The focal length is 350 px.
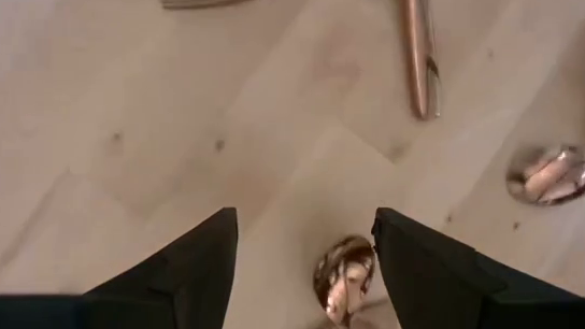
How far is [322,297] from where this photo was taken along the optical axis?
19.1 centimetres

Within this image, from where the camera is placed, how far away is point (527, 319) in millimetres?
53

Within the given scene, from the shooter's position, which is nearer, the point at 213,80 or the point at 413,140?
the point at 213,80

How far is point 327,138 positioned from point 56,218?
0.142 meters

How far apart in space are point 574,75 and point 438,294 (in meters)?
0.216

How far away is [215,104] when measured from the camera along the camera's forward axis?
176 millimetres

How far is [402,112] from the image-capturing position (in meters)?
0.196

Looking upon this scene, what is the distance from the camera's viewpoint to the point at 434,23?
0.647ft

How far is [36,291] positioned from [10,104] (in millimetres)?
91

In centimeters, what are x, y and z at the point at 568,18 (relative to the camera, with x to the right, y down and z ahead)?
(16.6, -8.8, 21.5)

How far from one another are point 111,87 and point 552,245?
27.0cm

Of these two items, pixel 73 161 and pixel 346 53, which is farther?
pixel 346 53

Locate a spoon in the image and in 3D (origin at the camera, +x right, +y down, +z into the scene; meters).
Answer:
[342, 275], at (0.027, 0.061, 0.191)

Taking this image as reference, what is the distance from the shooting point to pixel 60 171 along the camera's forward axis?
16.3 cm

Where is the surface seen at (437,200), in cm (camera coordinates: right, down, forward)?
(8.3, 2.1, 20.3)

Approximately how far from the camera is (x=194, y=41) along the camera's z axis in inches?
6.79

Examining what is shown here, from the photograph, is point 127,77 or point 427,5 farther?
point 427,5

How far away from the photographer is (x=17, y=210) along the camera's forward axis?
160mm
